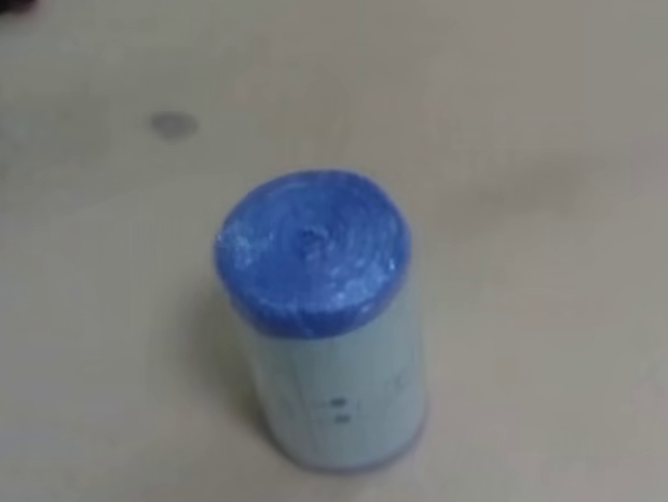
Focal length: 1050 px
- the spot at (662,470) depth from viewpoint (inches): 15.6
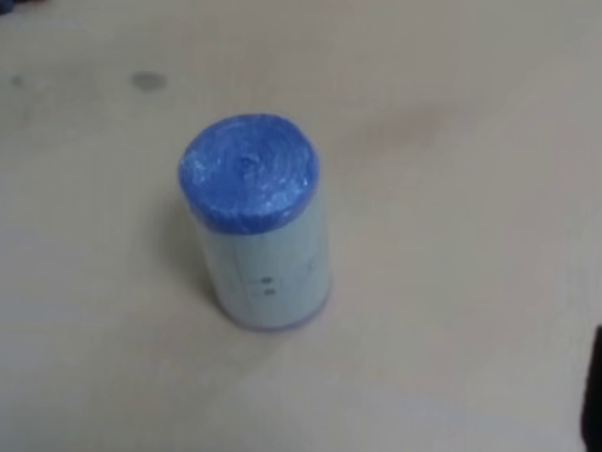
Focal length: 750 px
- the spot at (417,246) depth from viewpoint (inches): 17.4
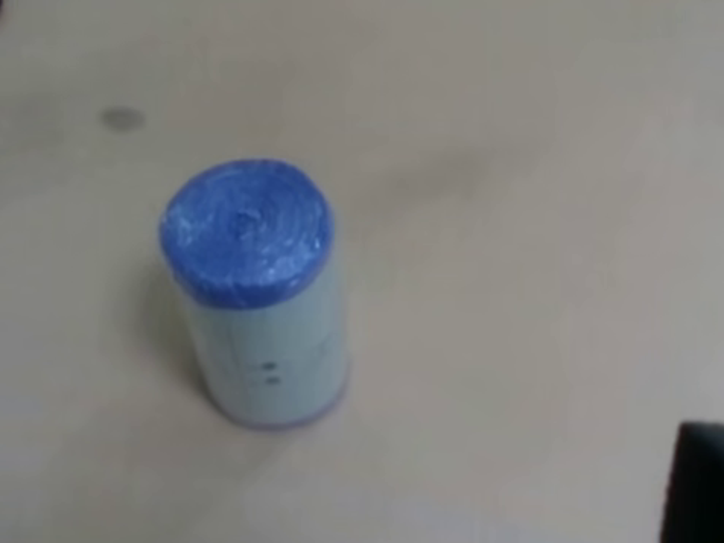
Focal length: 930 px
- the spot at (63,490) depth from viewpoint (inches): 15.7
